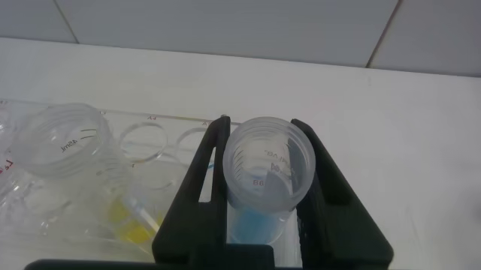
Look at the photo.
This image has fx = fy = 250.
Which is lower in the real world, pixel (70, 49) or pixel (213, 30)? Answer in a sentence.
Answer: It's pixel (70, 49).
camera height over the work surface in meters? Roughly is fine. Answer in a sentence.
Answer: It's 0.19 m up.
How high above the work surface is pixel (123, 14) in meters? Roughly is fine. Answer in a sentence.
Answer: Its height is 0.05 m.
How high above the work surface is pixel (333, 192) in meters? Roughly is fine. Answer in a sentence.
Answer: It's 0.11 m up.
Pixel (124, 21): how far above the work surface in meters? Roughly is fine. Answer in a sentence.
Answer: It's 0.04 m up.
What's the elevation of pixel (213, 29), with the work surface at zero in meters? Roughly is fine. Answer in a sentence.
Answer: Its height is 0.04 m.
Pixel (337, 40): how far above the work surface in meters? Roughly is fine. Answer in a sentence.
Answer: Its height is 0.03 m.
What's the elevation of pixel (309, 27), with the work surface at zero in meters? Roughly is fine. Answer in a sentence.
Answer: Its height is 0.05 m.
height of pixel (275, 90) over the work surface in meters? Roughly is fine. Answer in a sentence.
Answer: Its height is 0.00 m.
